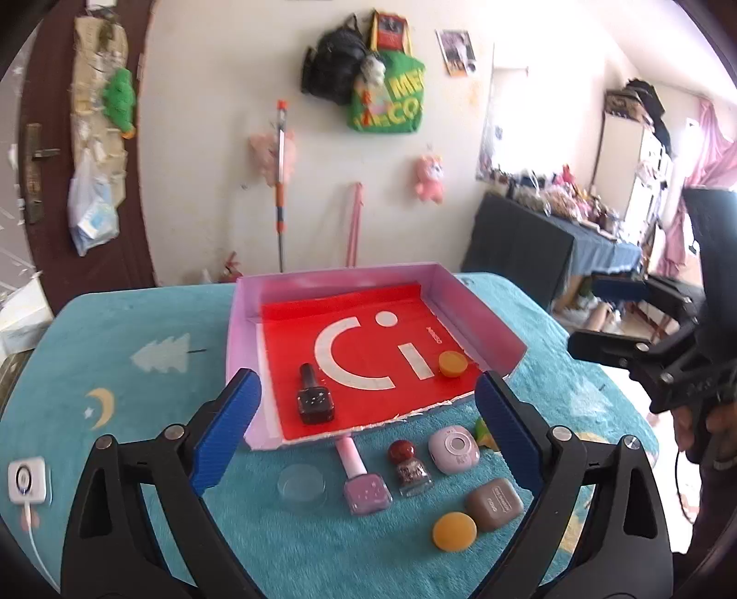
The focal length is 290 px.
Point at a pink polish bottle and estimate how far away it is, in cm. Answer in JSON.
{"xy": [362, 479], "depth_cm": 19.8}
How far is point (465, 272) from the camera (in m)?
1.723
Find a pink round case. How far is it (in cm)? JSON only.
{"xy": [454, 449], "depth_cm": 22.3}
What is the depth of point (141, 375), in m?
0.263
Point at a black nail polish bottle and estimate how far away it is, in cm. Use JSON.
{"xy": [314, 400], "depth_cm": 25.9}
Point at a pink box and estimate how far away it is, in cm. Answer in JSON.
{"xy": [479, 313], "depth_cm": 36.7}
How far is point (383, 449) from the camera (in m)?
0.244
